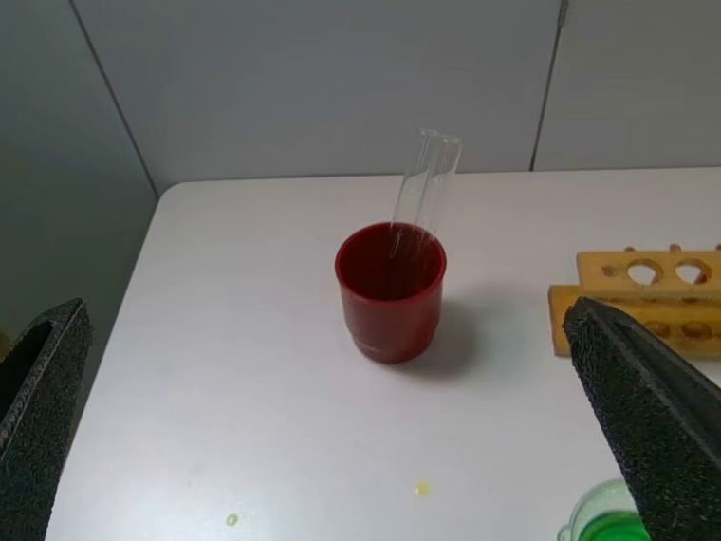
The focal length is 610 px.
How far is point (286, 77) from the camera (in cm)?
56.6
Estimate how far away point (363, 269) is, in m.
0.499
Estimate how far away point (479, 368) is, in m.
0.497
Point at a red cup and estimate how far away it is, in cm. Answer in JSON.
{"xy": [388, 283], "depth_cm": 52.1}
